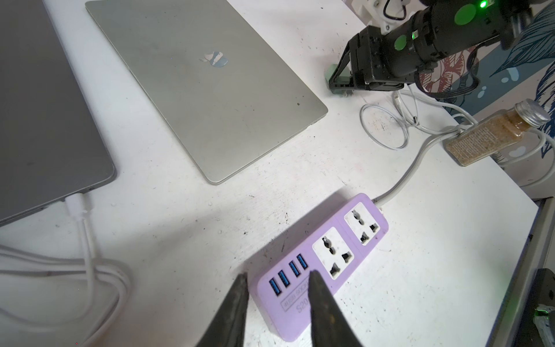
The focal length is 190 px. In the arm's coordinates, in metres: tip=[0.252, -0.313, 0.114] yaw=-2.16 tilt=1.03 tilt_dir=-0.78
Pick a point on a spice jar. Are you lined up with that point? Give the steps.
Spice jar: at (495, 131)
Spot straight below the gripper: (243, 286)
Gap right in the picture: about 0.370 m
Gap up in the picture: about 0.199 m
Picture right, in the arm's axes = (cos(yaw), sin(yaw)) = (cos(-2.16), sin(-2.16)) = (-0.556, -0.831)
Picture up, in the arm's axes = (-sin(yaw), cos(yaw)) = (0.831, -0.556)
Move = gap right * picture right + gap up * picture up = 0.370 * (-0.556, -0.831) + 0.199 * (0.831, -0.556) = (-0.040, -0.418) m
New position = tip + move = (0.252, -0.313) + (-0.040, -0.418) = (0.212, -0.731) m
Length of the move = sqrt((-0.040)^2 + (-0.418)^2) = 0.420 m
Lined up (within 0.02 m)? 0.420 >= 0.02, so no
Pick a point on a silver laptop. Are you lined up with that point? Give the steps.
Silver laptop: at (210, 84)
Spot straight below the gripper: (243, 286)
Gap right in the picture: about -0.065 m
Gap up in the picture: about 0.216 m
Picture right, in the arm's axes = (cos(yaw), sin(yaw)) = (cos(-2.16), sin(-2.16)) = (-0.556, -0.831)
Picture up, in the arm's axes = (-sin(yaw), cos(yaw)) = (0.831, -0.556)
Move = gap right * picture right + gap up * picture up = -0.065 * (-0.556, -0.831) + 0.216 * (0.831, -0.556) = (0.216, -0.066) m
New position = tip + move = (0.252, -0.313) + (0.216, -0.066) = (0.468, -0.379) m
Length of the move = sqrt(0.216^2 + (-0.066)^2) = 0.226 m
Lined up (within 0.02 m)? 0.226 >= 0.02, so no
